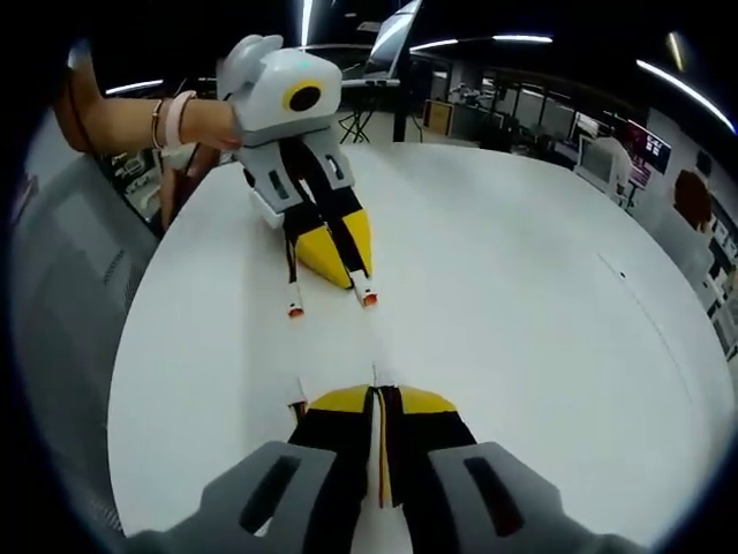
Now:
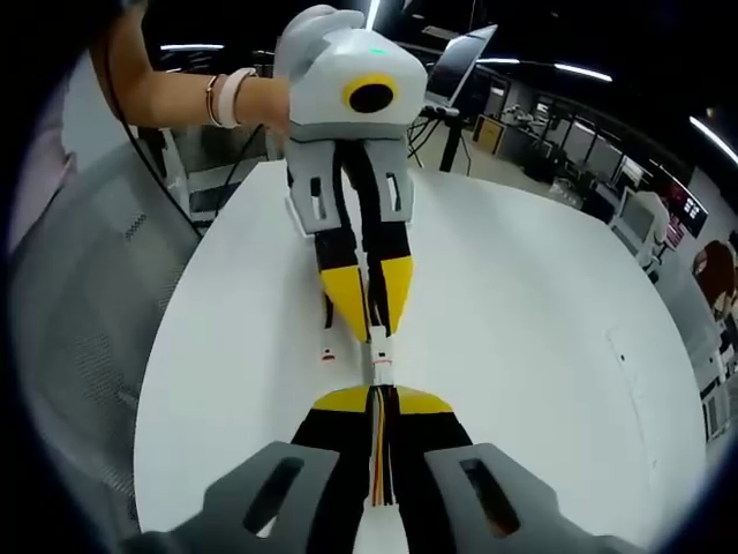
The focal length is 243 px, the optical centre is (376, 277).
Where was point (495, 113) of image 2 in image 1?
[441, 95]
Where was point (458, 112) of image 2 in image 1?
[399, 82]
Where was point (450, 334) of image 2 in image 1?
[435, 268]
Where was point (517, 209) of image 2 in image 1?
[477, 163]
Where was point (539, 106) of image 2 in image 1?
[484, 81]
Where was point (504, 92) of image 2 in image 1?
[447, 74]
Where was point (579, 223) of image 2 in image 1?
[542, 170]
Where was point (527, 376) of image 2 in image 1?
[533, 298]
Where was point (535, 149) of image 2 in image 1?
[487, 122]
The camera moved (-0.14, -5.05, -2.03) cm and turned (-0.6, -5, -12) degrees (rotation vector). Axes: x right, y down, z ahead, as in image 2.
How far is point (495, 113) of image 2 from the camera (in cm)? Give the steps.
In image 1: (441, 95)
Lens distortion: too large to triangulate
Depth by eye: about 373.5 cm
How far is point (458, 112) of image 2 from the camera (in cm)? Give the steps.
In image 1: (399, 82)
Lens distortion: too large to triangulate
Depth by eye: about 40.7 cm
